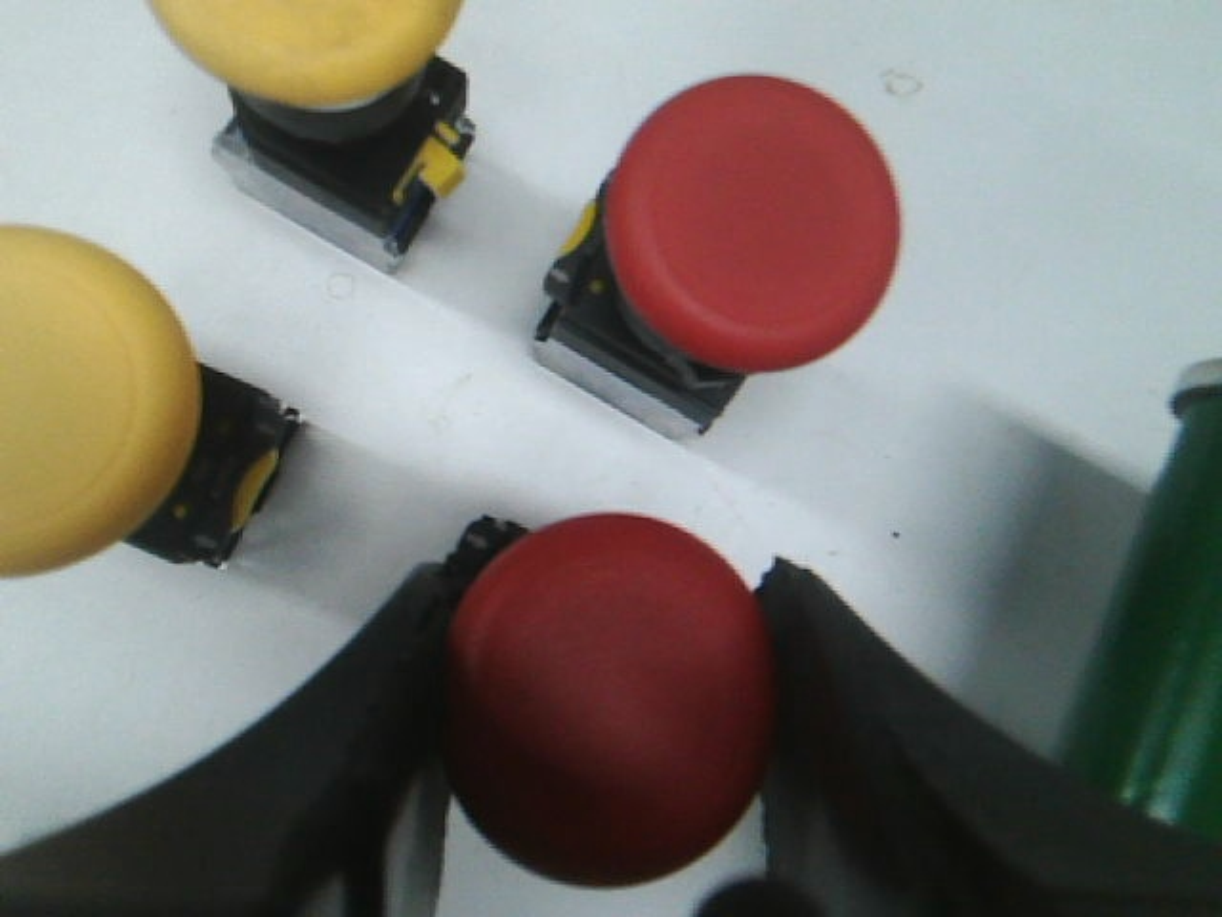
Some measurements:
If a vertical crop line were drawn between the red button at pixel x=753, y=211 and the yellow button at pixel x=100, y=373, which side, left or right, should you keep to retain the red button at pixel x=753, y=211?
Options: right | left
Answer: right
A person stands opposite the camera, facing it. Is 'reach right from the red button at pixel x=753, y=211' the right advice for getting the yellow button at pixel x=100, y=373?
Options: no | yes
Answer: yes
